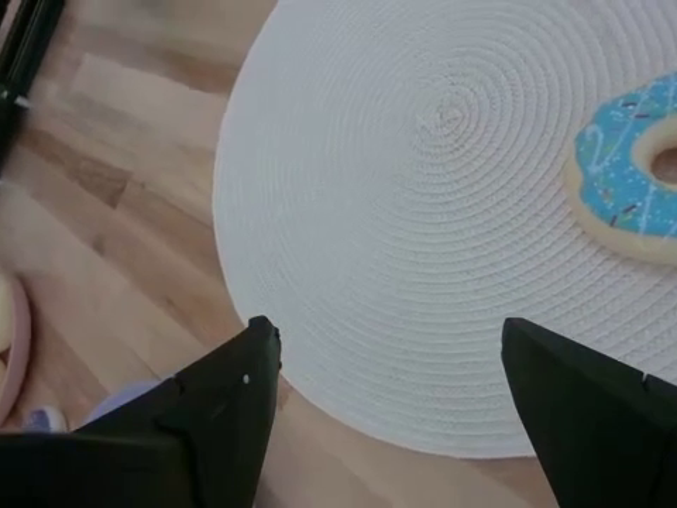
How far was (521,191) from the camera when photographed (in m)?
0.231

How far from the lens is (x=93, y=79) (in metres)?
0.508

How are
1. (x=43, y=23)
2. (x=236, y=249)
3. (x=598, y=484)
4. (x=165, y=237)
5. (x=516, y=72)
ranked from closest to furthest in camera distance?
(x=598, y=484), (x=516, y=72), (x=236, y=249), (x=165, y=237), (x=43, y=23)

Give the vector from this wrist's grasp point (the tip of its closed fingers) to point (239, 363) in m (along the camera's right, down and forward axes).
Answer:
(-0.031, 0.000, -0.028)

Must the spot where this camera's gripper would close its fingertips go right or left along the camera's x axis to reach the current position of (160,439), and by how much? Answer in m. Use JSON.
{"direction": "left", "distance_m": 0.035}

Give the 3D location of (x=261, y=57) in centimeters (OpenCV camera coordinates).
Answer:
(-6.0, -15.4, 36.0)

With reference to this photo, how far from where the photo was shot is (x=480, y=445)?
219 mm

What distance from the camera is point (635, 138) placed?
18.2 centimetres

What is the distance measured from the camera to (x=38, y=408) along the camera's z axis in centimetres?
41.0

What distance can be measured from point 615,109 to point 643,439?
0.169 m

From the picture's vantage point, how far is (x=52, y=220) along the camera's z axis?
0.495 meters

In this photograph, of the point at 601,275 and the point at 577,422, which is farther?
the point at 601,275

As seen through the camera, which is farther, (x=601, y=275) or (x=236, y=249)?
(x=236, y=249)

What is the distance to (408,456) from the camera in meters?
0.238

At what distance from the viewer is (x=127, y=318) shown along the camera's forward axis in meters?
0.392

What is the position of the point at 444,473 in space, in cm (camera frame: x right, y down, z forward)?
(5.3, 10.9, 22.6)

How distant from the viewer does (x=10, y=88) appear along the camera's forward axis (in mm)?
585

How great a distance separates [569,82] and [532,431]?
0.652ft

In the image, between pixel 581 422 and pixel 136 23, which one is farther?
pixel 136 23

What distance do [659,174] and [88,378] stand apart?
43.9 centimetres

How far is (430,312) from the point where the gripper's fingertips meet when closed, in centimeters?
14.2

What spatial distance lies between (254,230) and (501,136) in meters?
0.175

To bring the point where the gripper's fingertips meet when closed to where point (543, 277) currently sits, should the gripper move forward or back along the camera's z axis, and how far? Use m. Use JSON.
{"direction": "forward", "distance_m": 0.109}

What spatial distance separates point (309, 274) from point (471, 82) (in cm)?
14.9

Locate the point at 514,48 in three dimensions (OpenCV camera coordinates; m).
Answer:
(0.096, -0.112, 0.248)

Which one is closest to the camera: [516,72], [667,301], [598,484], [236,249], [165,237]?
[598,484]

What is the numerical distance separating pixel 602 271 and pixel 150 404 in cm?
20.2
